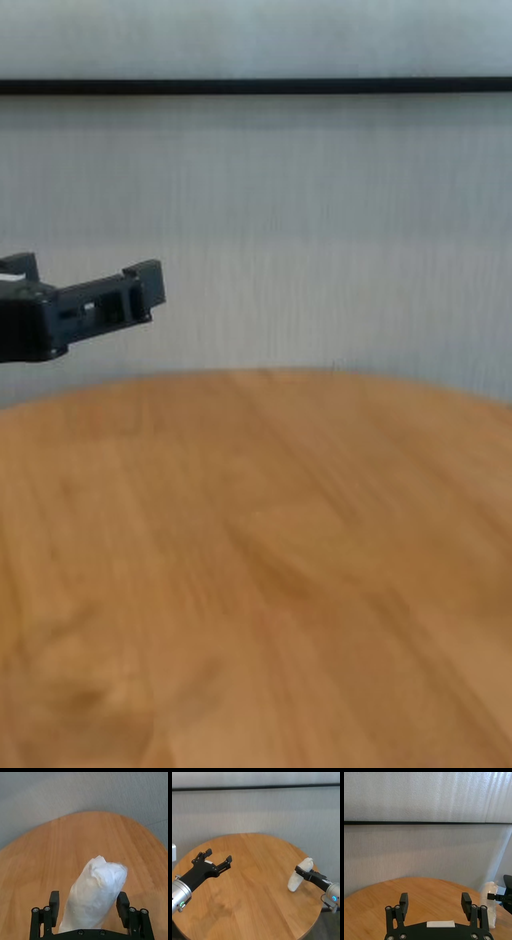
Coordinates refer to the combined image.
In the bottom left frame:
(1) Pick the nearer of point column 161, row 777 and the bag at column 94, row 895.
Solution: The bag at column 94, row 895.
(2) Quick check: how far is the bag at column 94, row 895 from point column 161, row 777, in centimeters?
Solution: 37.7 cm.
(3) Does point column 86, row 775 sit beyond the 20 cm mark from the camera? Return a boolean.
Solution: True
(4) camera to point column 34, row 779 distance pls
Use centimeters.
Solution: 44.5 cm.
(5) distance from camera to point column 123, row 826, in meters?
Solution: 0.348 m.
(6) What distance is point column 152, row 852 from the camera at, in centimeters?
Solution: 27.0 cm.
